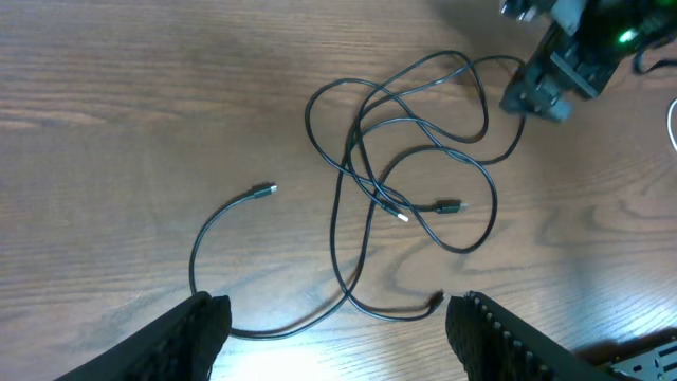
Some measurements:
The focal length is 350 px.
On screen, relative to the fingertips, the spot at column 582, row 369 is lower.
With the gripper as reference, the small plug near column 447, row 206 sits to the right.
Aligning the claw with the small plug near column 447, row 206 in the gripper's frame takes 13.8 centimetres to the right and 14.2 centimetres down.
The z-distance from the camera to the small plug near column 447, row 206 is 44.4 centimetres.
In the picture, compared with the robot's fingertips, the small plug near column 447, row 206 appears higher.
